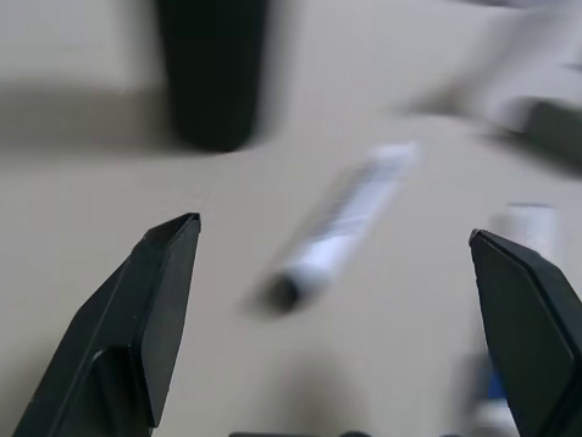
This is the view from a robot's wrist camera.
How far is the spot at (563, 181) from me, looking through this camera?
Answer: About 23.0 cm
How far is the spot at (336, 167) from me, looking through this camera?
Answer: About 23.2 cm
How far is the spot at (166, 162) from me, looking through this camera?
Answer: About 23.1 cm
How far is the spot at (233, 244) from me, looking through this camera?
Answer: About 19.5 cm
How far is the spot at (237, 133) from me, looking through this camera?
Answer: About 24.3 cm
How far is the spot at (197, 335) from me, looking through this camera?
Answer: About 16.6 cm
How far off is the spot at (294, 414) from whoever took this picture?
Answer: About 14.7 cm
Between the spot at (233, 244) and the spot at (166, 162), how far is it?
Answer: About 6.3 cm
